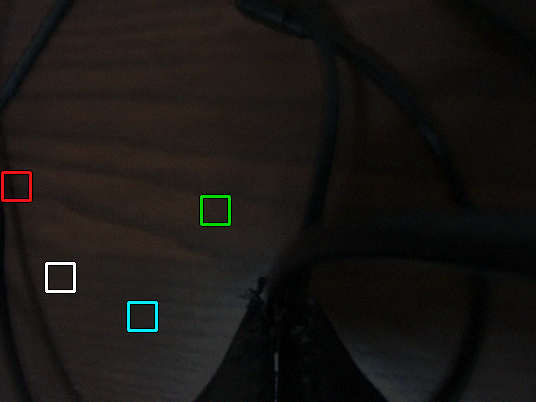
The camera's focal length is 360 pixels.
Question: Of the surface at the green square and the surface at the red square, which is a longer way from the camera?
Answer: the surface at the red square

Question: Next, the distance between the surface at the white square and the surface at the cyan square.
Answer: 4.0 cm

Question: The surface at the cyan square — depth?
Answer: 13.4 cm

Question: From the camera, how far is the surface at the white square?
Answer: 14.5 cm

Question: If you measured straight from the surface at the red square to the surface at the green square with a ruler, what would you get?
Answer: 9.2 cm

